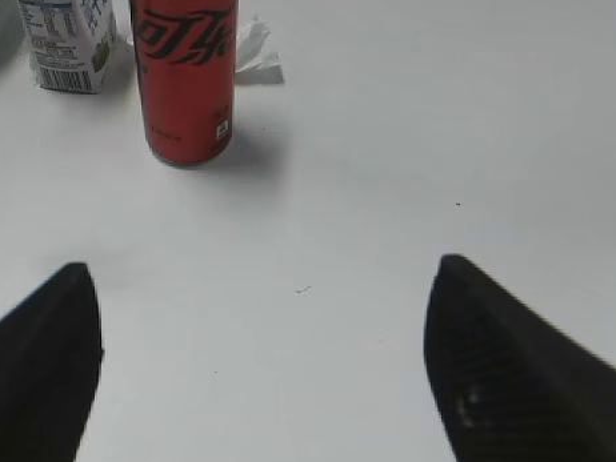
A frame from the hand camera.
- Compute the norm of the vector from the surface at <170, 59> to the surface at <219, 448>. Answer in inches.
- 7.6 in
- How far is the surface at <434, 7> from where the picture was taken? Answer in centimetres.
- 52.3 cm
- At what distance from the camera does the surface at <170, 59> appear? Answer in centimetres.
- 32.9 cm
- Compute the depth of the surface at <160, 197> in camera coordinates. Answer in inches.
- 15.2 in
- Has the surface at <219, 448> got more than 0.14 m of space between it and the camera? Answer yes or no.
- Yes
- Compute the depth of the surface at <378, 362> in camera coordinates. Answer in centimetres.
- 34.7 cm
